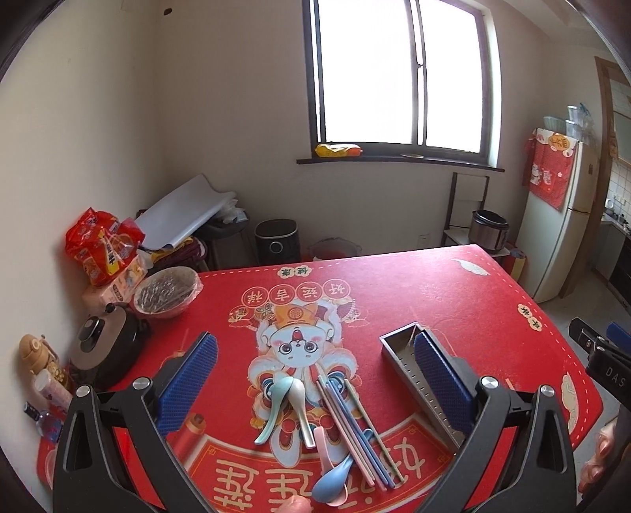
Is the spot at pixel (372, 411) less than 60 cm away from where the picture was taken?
yes
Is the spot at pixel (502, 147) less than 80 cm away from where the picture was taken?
no
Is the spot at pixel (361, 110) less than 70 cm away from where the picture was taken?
no
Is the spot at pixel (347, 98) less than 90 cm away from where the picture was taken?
no
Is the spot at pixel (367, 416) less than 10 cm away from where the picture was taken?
no
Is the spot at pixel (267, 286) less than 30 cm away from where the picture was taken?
no
